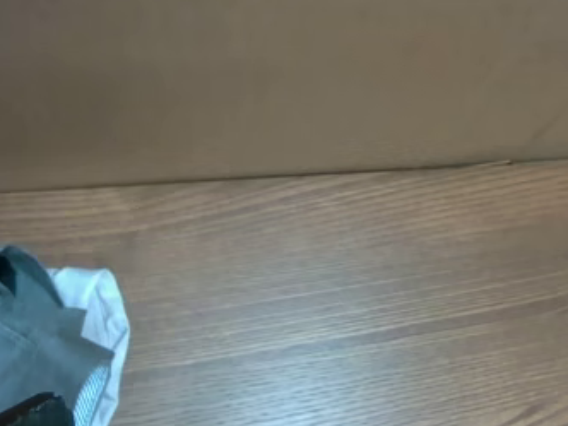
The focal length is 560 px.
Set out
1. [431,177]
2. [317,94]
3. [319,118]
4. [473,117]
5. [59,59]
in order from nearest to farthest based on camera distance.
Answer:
[59,59]
[317,94]
[319,118]
[473,117]
[431,177]

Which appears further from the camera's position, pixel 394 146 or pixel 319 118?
pixel 394 146

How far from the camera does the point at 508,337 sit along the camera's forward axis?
518mm

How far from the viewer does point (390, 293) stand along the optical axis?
51.6 cm

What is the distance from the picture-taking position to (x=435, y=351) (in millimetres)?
498

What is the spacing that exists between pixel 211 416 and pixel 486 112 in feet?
1.190

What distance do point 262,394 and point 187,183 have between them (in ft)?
0.664

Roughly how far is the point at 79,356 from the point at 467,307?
0.351 meters

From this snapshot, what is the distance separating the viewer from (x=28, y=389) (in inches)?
13.25

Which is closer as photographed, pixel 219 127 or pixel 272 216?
pixel 219 127

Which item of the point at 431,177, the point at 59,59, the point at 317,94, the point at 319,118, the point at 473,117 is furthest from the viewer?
the point at 431,177

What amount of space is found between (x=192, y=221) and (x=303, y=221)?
0.103 metres

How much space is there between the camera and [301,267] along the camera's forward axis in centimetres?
51.0

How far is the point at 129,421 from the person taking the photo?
16.80 inches

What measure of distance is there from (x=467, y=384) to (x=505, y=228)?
0.179 m

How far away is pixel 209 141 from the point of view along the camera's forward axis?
18.52 inches

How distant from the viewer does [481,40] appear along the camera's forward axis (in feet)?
1.349

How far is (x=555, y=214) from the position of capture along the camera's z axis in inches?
23.52

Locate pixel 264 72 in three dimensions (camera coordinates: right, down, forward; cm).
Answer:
(-1.3, -9.9, 40.1)

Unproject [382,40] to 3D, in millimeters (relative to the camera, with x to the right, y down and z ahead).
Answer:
(70, -122, 391)

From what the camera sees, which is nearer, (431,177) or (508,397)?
(508,397)

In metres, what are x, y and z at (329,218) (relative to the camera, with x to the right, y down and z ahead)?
(0.045, 0.005, 0.540)

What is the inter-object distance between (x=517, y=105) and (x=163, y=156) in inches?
12.93
